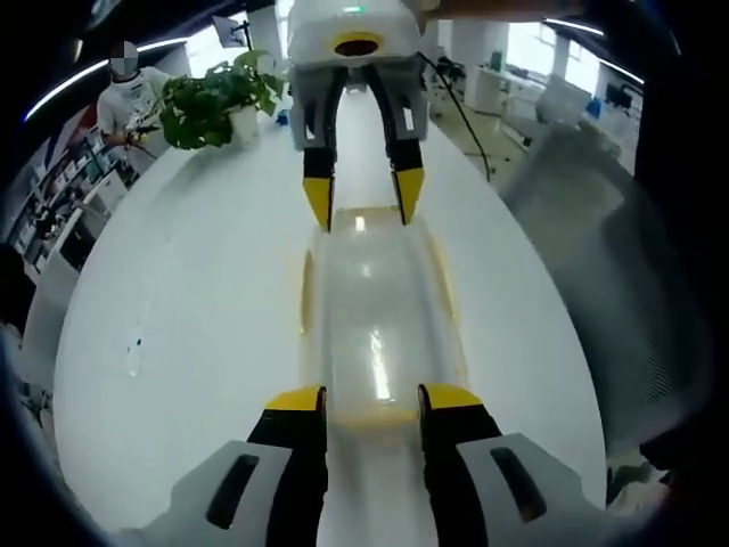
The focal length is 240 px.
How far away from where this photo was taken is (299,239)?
0.308m

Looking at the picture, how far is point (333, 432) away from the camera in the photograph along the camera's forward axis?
17.5 cm

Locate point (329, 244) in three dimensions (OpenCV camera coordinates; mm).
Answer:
(-53, -37, 300)

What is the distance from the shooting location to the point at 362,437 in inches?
6.78

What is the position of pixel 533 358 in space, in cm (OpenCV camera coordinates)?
(17.0, 8.9, 20.1)

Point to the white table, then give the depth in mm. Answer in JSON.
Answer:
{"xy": [194, 320], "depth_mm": 241}

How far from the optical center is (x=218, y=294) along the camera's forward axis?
0.865 feet

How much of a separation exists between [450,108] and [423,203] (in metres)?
3.507

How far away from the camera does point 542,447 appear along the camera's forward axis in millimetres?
144

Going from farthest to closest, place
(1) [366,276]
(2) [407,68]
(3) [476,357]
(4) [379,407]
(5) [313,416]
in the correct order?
(1) [366,276], (3) [476,357], (4) [379,407], (2) [407,68], (5) [313,416]

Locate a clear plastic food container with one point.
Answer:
(376, 308)

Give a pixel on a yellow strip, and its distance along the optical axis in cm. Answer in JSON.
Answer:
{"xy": [370, 417], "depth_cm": 18.3}

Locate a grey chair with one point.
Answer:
[592, 205]

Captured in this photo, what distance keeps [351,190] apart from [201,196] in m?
0.343

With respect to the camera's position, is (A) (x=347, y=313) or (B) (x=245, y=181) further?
(B) (x=245, y=181)

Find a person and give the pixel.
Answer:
(125, 98)

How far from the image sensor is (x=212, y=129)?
1.425 feet

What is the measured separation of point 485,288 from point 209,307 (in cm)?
33.5

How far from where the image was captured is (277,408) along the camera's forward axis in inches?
3.05

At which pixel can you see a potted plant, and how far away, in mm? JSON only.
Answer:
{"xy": [216, 103], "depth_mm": 374}

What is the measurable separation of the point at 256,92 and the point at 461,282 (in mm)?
680

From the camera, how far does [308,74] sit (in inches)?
4.62

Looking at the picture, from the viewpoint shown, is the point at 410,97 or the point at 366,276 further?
the point at 366,276
